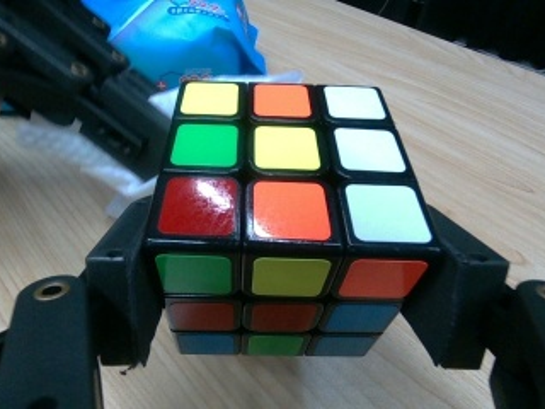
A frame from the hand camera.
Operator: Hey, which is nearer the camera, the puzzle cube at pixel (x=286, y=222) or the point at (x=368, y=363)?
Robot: The puzzle cube at pixel (x=286, y=222).
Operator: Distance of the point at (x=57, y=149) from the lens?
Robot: 4.5 in.
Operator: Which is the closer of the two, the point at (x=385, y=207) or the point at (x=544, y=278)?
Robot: The point at (x=385, y=207).
